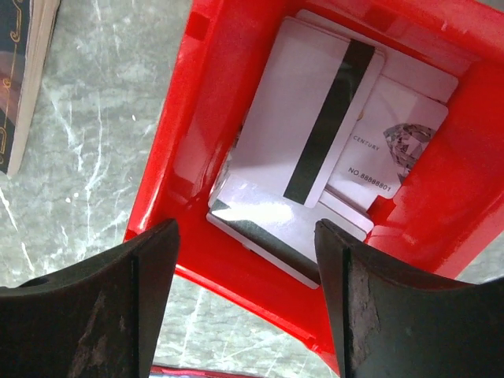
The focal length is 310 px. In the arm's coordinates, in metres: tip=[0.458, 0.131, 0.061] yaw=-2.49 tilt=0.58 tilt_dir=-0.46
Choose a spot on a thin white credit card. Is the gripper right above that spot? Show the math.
Thin white credit card: at (320, 74)
Spot straight below the gripper: (268, 196)
Offset right in the picture ≈ 0.025 m
Offset up in the picture ≈ 0.067 m
Picture right, in the arm's axes = (cos(yaw), sin(yaw)) = (cos(-2.49), sin(-2.49)) = (-0.795, -0.606)
Picture up, in the arm's axes = (-sin(yaw), cos(yaw)) = (0.606, -0.795)
Move = offset right × picture right + offset up × picture up = 0.025 × (-0.795, -0.606) + 0.067 × (0.606, -0.795) = (0.021, -0.068) m
Goal = tip + move = (0.458, 0.131) + (0.021, -0.068) = (0.479, 0.063) m
Length of the move = √(0.021² + (-0.068)²) = 0.071 m
Lined up (within 0.02 m)? 0.071 ≥ 0.02, so no
